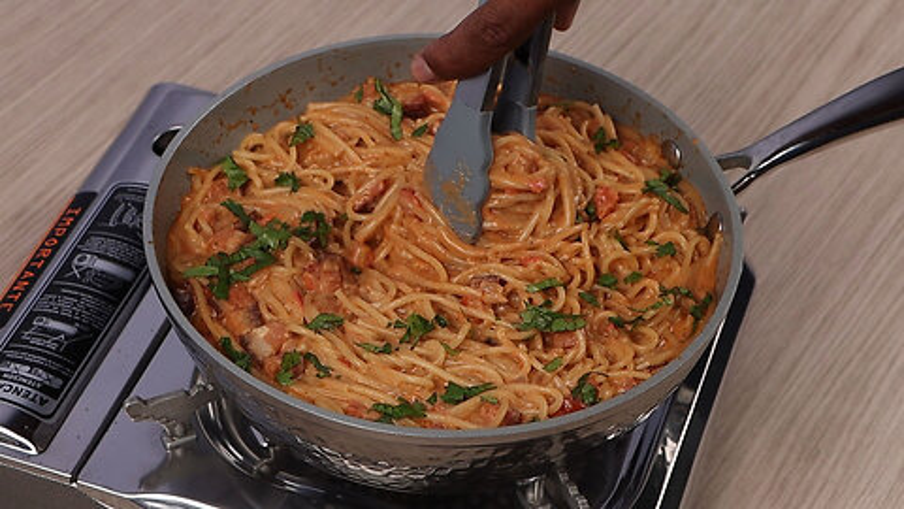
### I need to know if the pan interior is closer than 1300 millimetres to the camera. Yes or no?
Yes.

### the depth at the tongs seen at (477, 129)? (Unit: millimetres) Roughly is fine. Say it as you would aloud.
Seven hundred fifty millimetres.

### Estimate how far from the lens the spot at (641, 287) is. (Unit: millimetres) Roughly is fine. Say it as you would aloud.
Seven hundred seventy-seven millimetres.

